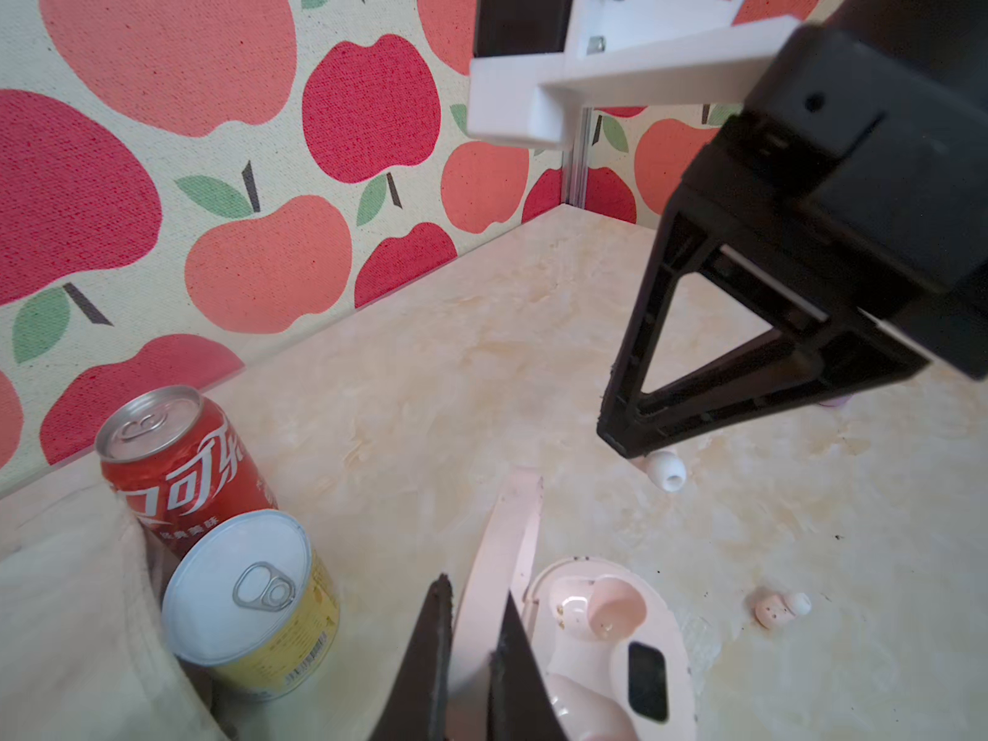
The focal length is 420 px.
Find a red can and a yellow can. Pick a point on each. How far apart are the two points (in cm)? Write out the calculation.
Red can: at (177, 464), depth ≈ 22.3 cm
Yellow can: at (251, 608), depth ≈ 21.0 cm
Gap in the image plane ≈ 8.0 cm
Depth gap = 22.3 - 21.0 = 1.3 cm
Total distance = √(gap in the image plane² + depth gap²) = √(8.0² + 1.3²) = 8.1 cm
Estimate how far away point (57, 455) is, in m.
0.396
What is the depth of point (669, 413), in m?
0.131
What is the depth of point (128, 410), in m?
0.241
